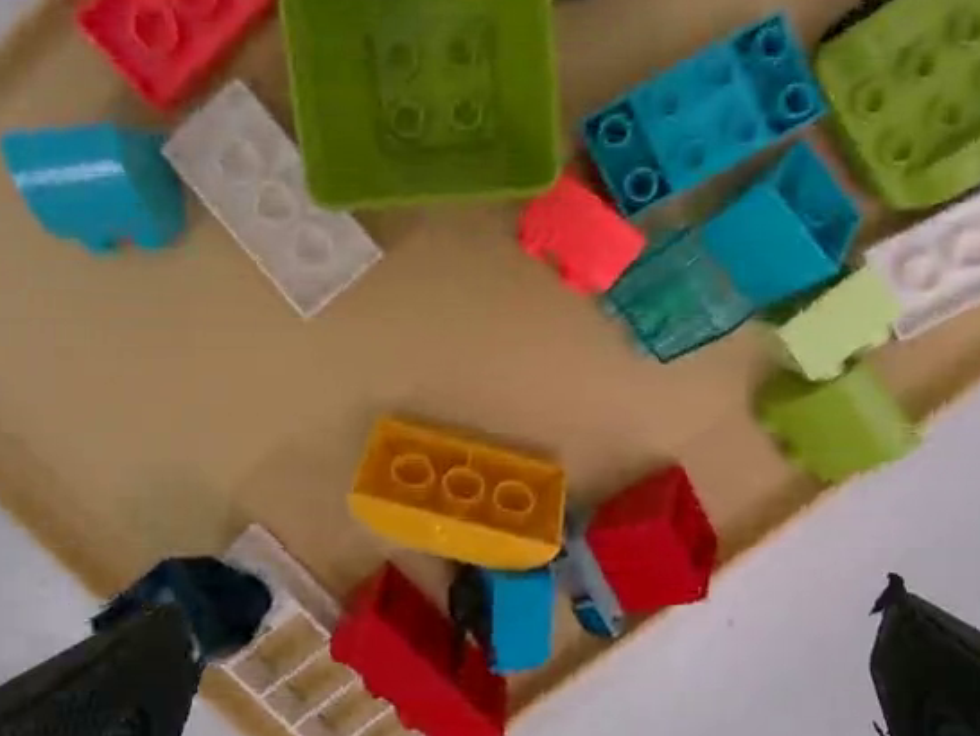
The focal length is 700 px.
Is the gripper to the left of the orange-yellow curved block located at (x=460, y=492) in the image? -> No.
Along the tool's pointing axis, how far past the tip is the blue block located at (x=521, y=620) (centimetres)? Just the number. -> 9.3
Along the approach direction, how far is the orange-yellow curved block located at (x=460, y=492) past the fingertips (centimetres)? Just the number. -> 11.4
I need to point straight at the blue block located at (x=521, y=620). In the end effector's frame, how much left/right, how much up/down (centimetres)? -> 0.3 to the left, 8.9 down
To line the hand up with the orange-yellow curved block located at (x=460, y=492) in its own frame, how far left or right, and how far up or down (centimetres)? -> 2.3 to the left, 5.6 down
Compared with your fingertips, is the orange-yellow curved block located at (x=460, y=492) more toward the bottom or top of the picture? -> Top.
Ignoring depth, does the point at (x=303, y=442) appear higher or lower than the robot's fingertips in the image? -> Higher.
